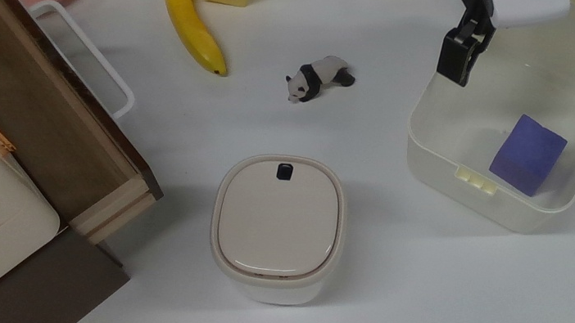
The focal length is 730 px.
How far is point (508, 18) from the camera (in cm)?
59.7
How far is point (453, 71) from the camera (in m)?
0.732
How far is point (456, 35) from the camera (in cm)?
69.5
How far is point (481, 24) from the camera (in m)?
0.699
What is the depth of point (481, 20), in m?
0.695
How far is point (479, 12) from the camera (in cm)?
68.5
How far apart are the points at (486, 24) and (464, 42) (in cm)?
3.5
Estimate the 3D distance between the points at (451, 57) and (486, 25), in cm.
4.6
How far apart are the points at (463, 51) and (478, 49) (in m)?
0.042
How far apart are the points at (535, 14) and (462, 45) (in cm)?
10.8
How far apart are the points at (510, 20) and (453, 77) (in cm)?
14.3
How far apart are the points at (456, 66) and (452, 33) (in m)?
0.037
